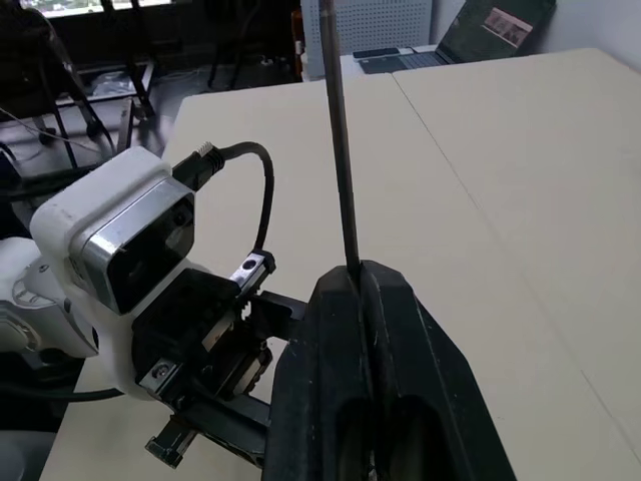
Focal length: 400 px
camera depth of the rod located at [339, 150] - 90 mm
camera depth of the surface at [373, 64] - 1125 mm
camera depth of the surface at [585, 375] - 291 mm
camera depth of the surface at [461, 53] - 1052 mm
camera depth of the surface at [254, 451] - 134 mm
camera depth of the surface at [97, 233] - 122 mm
